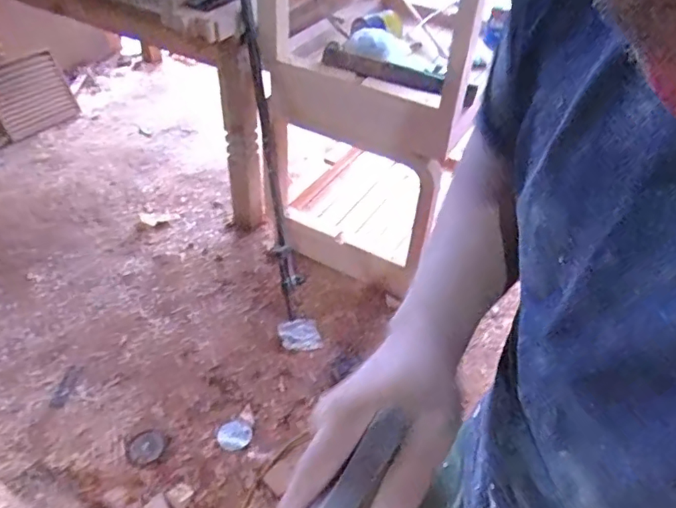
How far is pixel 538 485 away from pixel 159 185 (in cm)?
214.6

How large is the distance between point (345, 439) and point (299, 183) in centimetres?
214.2

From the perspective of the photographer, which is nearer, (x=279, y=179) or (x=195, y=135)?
(x=279, y=179)

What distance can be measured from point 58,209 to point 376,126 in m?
1.36

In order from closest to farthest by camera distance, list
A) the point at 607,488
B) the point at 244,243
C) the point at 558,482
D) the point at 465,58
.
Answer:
the point at 607,488, the point at 558,482, the point at 465,58, the point at 244,243

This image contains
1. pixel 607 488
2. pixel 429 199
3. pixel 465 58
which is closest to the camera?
pixel 607 488

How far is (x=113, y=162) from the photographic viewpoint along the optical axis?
2370 millimetres

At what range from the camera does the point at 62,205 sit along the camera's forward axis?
6.782 feet

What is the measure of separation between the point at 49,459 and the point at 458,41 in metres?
1.43

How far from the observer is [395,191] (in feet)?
6.97

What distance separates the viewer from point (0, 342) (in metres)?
1.59

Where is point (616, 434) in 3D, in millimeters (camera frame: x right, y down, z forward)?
(125, 81, 234)

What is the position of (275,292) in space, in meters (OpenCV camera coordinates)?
(-0.210, 0.129, 1.760)

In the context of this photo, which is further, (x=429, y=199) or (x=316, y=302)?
(x=316, y=302)

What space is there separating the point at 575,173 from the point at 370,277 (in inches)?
61.05

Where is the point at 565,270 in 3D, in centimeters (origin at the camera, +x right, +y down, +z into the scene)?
(11.8, 0.9, 27.0)

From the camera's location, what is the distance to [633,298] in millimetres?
224

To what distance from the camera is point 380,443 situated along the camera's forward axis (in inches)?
11.57

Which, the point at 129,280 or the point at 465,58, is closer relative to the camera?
the point at 465,58

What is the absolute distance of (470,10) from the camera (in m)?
1.23

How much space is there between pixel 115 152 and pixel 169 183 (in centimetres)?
39.7

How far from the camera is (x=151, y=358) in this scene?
1.55m

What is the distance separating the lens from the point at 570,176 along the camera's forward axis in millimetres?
265
